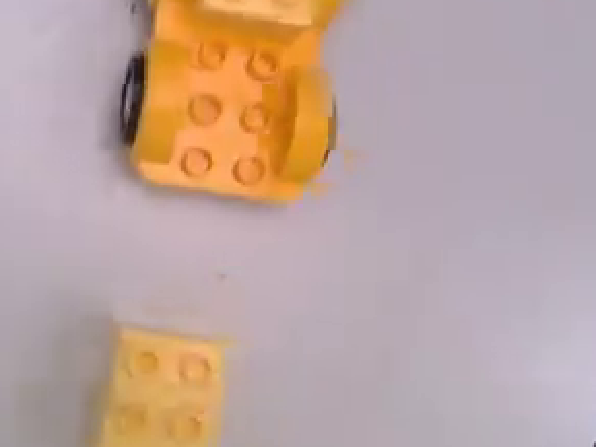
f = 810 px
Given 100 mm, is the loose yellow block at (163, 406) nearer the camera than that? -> no
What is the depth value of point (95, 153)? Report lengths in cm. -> Approximately 24.2 cm.
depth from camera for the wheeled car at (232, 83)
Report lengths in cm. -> That's 23.5 cm.
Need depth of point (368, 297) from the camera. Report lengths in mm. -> About 273 mm.
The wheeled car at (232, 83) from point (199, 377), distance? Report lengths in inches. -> I get 3.4 in.
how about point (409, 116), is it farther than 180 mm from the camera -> yes
